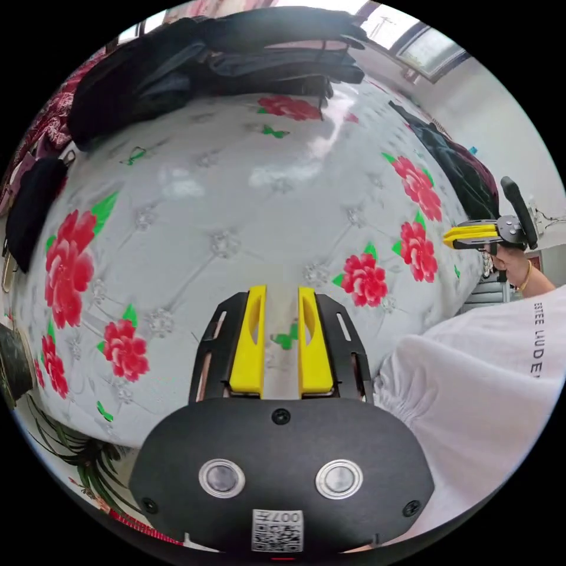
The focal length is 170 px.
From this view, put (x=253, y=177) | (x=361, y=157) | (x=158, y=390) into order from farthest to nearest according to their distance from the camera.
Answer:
(x=361, y=157), (x=253, y=177), (x=158, y=390)

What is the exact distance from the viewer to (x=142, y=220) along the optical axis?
0.159 m

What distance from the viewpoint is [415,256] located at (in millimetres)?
249

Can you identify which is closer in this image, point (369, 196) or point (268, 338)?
point (268, 338)

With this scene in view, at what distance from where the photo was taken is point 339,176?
0.758 ft

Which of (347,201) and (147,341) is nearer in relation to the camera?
(147,341)

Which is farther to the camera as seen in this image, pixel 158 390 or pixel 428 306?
pixel 428 306

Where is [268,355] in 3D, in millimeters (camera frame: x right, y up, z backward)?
(-17, -74, -175)

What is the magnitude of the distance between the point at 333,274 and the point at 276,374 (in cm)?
14.0

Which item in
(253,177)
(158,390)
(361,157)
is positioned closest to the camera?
(158,390)

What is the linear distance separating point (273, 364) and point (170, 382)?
0.413 ft

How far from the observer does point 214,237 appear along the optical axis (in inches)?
7.02

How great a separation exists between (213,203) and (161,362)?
201 mm

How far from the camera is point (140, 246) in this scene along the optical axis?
156 mm

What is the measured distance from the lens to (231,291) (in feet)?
0.577

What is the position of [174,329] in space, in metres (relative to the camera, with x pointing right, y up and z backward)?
(-0.121, -0.045, -0.157)

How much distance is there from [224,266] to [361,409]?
0.573 feet

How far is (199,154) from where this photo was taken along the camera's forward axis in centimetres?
18.5

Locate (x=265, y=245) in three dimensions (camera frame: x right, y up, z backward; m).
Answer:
(-0.022, 0.050, -0.190)

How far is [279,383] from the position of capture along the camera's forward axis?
0.173 metres

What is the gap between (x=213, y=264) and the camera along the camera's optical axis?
0.573 feet

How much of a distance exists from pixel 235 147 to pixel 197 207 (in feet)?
0.417

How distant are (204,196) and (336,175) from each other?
0.682 feet
